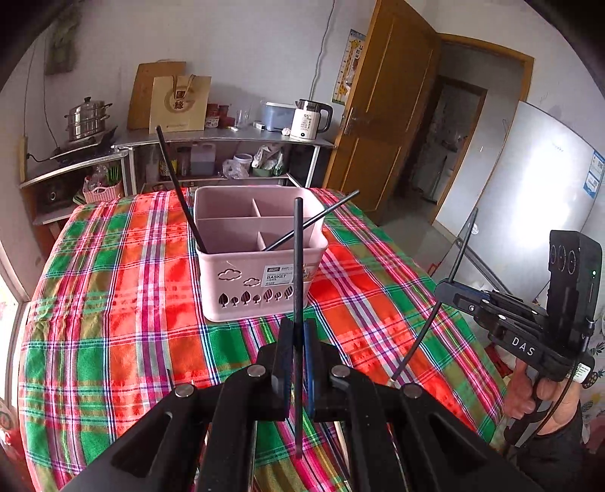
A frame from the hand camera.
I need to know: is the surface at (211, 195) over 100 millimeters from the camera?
yes
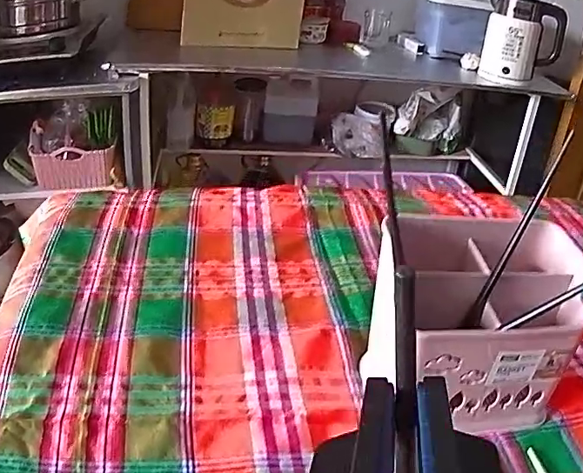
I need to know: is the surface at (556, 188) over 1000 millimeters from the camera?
yes
